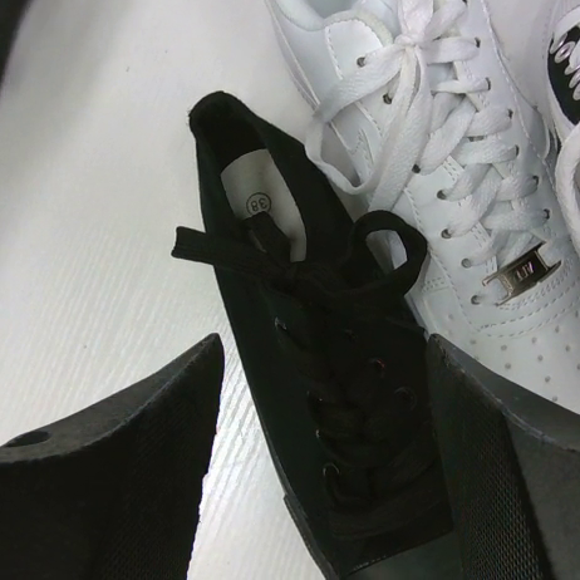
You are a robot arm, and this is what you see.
Input: If the robot shifts sideways to the camera's right, does it go toward or away from the white sneaker @ (394, 58)?
Output: Toward
Input: Of right or left, which half of the picture lacks the white sneaker @ (394, 58)?
Output: Left
